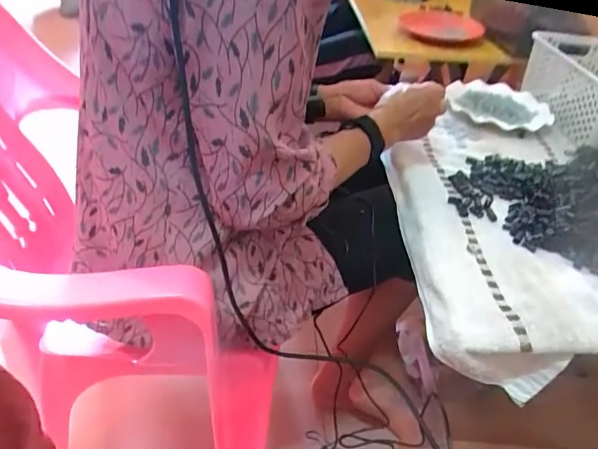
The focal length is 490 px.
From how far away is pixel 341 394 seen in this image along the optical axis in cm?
89.8

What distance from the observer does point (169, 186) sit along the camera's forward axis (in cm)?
51.5

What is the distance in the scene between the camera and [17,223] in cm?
71.6

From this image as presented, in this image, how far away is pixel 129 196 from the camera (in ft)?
1.653

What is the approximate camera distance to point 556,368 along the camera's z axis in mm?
481

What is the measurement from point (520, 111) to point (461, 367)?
22.13 inches

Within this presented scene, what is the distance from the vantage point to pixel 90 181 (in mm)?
525

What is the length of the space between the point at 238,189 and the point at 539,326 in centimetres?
32.1

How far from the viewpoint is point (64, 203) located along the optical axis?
82.3 cm

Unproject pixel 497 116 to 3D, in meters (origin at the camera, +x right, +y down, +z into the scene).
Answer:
(0.347, -0.188, 0.855)

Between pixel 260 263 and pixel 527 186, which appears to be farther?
pixel 527 186

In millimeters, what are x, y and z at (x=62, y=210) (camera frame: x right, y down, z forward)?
(-393, -24, 811)

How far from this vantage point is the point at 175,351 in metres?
0.575

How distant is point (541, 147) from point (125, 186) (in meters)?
0.658

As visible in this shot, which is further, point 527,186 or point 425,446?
point 425,446

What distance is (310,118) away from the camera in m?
0.727

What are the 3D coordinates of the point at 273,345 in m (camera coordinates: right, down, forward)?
(-0.032, 0.153, 0.617)

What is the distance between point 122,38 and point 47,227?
0.452 metres

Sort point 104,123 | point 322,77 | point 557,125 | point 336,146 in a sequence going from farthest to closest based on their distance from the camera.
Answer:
point 322,77
point 557,125
point 336,146
point 104,123

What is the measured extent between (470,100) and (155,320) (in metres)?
0.674

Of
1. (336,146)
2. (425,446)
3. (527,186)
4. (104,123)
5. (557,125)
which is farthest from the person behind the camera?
(557,125)

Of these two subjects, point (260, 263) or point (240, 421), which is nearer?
point (260, 263)

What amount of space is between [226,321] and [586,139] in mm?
629
